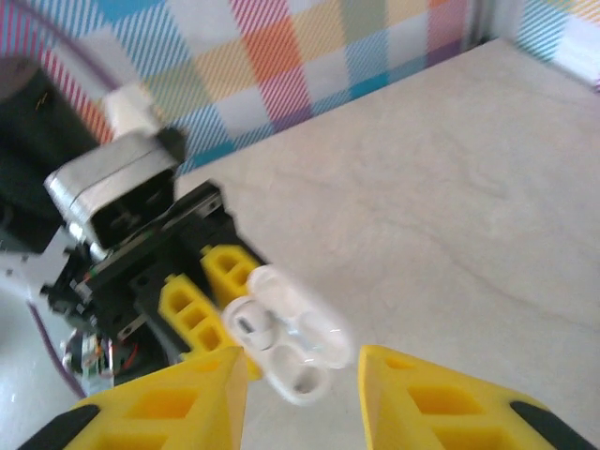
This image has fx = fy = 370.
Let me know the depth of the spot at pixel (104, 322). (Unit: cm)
It's roughly 19.3 centimeters from the lens.
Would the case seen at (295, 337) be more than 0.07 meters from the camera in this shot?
Yes
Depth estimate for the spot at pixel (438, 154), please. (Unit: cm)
The spot at pixel (438, 154) sits about 56.9 centimeters away.
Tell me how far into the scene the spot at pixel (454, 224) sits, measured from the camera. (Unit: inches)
The spot at pixel (454, 224) sits about 19.3 inches away.
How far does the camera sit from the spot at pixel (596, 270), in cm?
Approximately 41.5 centimeters.
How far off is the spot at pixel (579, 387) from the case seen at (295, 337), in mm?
About 349 millimeters.
